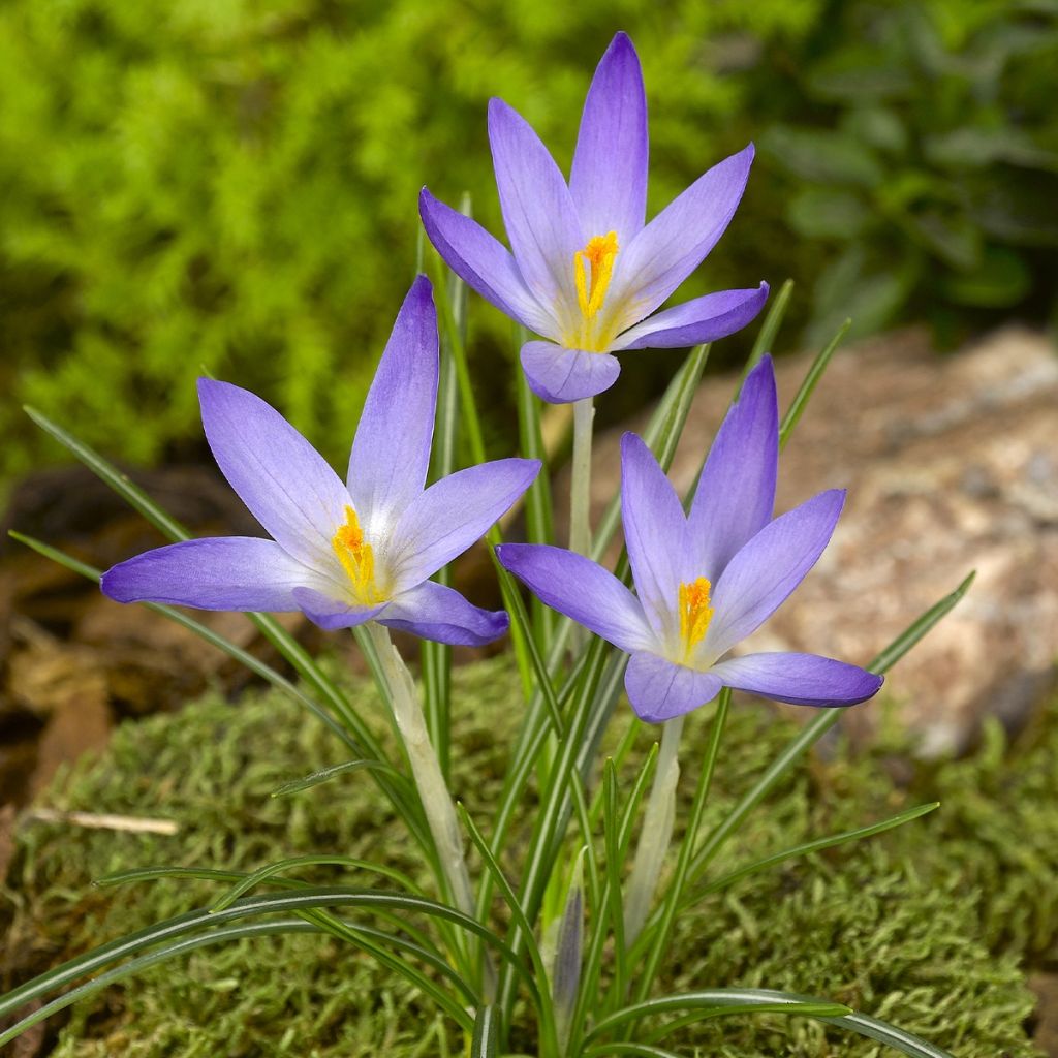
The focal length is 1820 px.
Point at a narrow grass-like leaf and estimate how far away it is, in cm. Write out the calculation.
Pixel: (819, 730)
Opposite edges: (690, 876), (971, 573)
Size in the image = sqrt((971 - 690)^2 + (876 - 573)^2) = 413 px
Actual size ≈ 6.1 cm
Depth = focal length * actual size / size in the image = 1820 * 6.1 / 413 = 26.9 cm
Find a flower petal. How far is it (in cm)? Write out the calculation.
Pixel: (398, 416)
Opposite edges: (375, 537), (426, 277)
Size in the image = sqrt((426 - 375)^2 + (537 - 277)^2) = 265 px
Actual size ≈ 3.2 cm
Depth = focal length * actual size / size in the image = 1820 * 3.2 / 265 = 22.0 cm
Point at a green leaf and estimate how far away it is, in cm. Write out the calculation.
Pixel: (719, 1007)
Opposite edges: (584, 1037), (842, 1003)
Size in the image = sqrt((842 - 584)^2 + (1037 - 1003)^2) = 260 px
Actual size ≈ 3.3 cm
Depth = focal length * actual size / size in the image = 1820 * 3.3 / 260 = 23.1 cm
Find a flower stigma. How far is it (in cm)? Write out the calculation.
Pixel: (356, 559)
Opposite edges: (346, 504), (369, 605)
Size in the image = sqrt((369 - 346)^2 + (605 - 504)^2) = 104 px
Actual size ≈ 1.2 cm
Depth = focal length * actual size / size in the image = 1820 * 1.2 / 104 = 21.0 cm
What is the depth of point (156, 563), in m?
0.199
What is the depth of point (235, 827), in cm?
31.5
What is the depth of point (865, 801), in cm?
34.5
